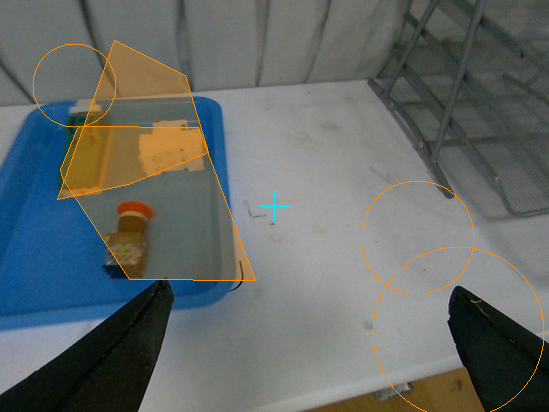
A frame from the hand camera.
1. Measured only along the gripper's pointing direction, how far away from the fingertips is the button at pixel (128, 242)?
20.2cm
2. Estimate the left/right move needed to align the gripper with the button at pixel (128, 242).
left 15.3cm
